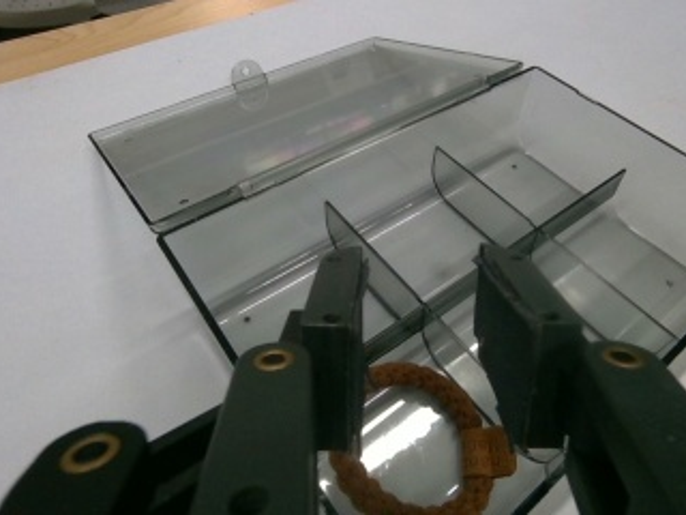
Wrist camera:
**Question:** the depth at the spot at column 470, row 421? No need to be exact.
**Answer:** I'd estimate 15 centimetres.

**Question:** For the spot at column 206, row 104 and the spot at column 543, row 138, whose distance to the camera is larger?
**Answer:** That's the spot at column 206, row 104.

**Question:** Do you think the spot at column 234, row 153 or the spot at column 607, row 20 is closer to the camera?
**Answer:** That would be the spot at column 234, row 153.

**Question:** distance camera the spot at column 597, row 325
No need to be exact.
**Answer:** Roughly 17 centimetres from the viewpoint.

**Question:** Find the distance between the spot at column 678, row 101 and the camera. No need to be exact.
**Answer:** Around 27 centimetres.

